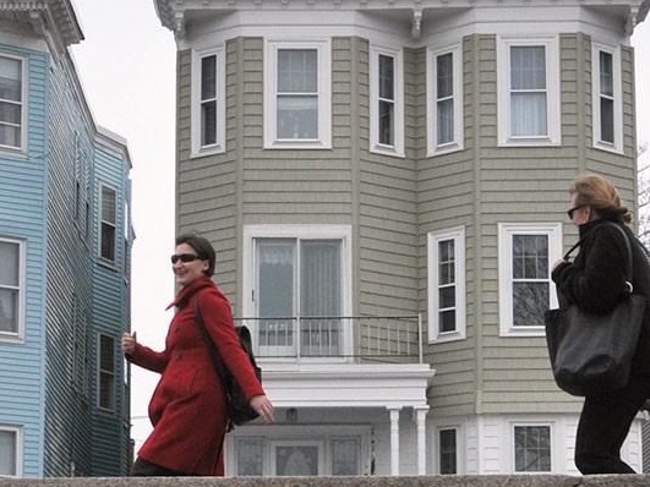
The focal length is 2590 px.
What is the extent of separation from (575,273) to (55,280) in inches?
917

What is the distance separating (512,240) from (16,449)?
7.25m

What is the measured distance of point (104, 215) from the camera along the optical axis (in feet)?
148

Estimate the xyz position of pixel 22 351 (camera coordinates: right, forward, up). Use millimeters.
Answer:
(-4077, 34857, -1461)

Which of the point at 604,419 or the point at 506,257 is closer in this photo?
the point at 604,419

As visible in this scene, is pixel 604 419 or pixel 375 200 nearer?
pixel 604 419

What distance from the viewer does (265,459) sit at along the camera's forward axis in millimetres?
35307

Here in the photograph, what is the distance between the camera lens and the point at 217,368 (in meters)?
14.4

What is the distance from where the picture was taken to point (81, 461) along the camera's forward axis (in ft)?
130

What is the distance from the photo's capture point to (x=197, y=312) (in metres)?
14.5

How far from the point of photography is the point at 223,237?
35039mm

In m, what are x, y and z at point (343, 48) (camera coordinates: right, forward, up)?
(0.25, 35.47, 2.66)

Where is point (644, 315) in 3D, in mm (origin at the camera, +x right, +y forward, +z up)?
(1763, 14409, -396)

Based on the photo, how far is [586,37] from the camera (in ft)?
117

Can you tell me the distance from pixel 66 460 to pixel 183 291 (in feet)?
76.4

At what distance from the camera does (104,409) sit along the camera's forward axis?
42.4 meters

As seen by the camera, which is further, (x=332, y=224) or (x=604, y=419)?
(x=332, y=224)

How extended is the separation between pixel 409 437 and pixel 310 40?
5572 millimetres

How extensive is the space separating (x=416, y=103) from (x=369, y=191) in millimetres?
1655

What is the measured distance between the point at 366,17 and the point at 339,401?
18.1 ft

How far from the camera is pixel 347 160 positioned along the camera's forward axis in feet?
116
